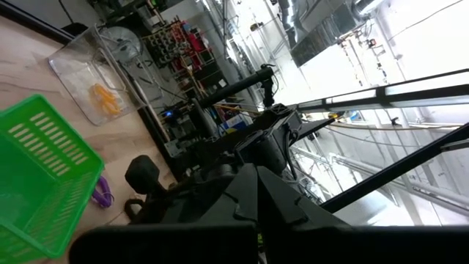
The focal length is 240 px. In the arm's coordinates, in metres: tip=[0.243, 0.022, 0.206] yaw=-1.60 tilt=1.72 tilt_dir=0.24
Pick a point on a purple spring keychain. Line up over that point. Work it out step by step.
Purple spring keychain: at (103, 198)
Going straight down, the gripper lands: below the image
Offset right in the image ≈ -0.024 m
Offset up in the image ≈ 0.262 m
Image right, in the arm's axes = (cos(yaw), sin(yaw)) = (cos(-1.60), sin(-1.60)) = (-0.029, -1.000)
Image up, in the arm's axes = (-sin(yaw), cos(yaw)) = (1.000, -0.029)
Move = offset right * image right + offset up * image up = -0.024 * (-0.029, -1.000) + 0.262 * (1.000, -0.029) = (0.263, 0.016) m
Goal = tip + move = (0.243, 0.022) + (0.263, 0.016) = (0.506, 0.038) m
Length of the move = sqrt(0.263^2 + 0.016^2) = 0.263 m
Lined up before moving (within 0.02 m)? 0.263 >= 0.02, so no
